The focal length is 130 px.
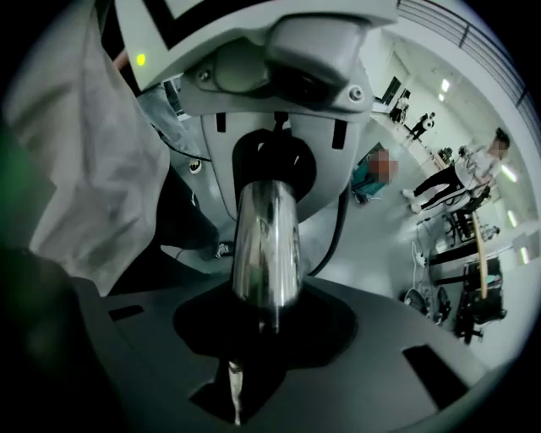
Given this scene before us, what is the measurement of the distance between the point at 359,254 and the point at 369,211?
495 millimetres

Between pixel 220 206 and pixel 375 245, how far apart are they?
1446 mm

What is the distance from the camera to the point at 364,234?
1002 mm

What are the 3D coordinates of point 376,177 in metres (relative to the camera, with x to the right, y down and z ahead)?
(0.939, -0.296, 0.874)

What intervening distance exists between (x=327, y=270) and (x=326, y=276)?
1.75 inches

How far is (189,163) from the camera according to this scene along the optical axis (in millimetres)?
1196

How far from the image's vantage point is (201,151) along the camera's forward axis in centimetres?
127.9

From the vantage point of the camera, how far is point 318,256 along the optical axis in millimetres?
899

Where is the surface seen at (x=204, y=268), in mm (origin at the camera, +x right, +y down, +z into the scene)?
(-435, 397, 807)

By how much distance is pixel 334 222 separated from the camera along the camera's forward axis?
40.41 inches

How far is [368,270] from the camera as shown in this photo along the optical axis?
870mm

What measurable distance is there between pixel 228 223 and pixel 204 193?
0.370 m

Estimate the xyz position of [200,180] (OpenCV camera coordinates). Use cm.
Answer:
(-61.4, -29.5, 111.4)

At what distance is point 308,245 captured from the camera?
0.931m

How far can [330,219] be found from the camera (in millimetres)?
1037

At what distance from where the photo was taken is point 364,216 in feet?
3.548
